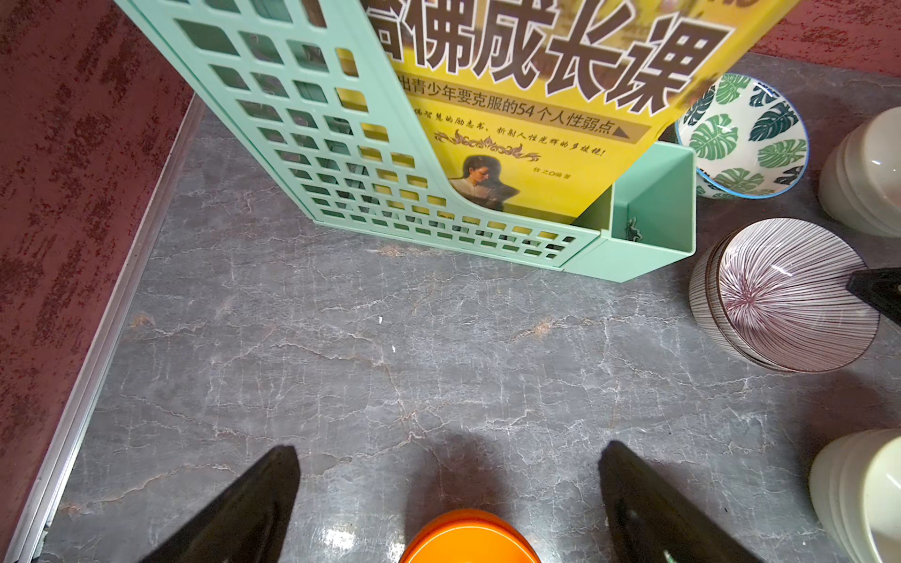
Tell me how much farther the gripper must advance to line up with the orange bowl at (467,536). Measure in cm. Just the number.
5.5

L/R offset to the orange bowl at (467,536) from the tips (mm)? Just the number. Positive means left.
-14

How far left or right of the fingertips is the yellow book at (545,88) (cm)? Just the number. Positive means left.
-4.5

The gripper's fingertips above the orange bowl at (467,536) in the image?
yes

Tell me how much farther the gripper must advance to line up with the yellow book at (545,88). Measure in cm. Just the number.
10.3

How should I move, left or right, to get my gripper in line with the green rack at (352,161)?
left

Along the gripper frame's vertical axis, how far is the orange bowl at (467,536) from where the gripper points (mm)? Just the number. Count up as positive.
-154

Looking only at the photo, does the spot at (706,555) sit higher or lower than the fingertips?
lower

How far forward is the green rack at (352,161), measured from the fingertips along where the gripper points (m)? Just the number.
0.152

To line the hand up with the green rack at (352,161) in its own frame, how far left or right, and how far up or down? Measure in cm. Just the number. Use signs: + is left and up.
[6.1, 6.0]

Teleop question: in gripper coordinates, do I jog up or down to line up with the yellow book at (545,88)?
up

